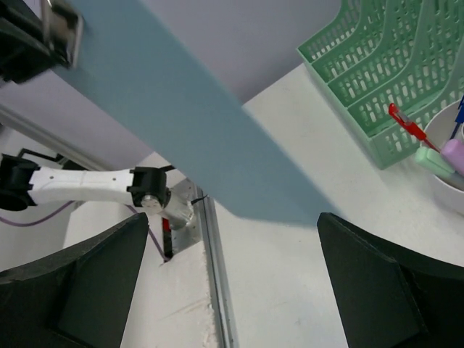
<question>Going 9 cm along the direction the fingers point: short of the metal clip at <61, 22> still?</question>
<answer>Yes.</answer>
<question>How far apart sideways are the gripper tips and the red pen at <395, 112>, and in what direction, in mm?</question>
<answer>200 mm right.</answer>
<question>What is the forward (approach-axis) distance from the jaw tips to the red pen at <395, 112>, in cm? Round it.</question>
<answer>21 cm.</answer>
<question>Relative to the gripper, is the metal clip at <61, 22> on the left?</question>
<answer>Yes.</answer>
